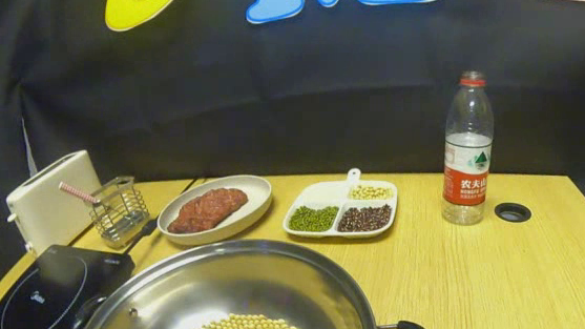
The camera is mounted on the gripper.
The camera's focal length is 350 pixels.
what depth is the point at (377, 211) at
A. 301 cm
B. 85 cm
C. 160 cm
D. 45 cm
D

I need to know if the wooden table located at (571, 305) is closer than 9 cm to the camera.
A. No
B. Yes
A

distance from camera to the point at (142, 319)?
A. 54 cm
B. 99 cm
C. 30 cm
C

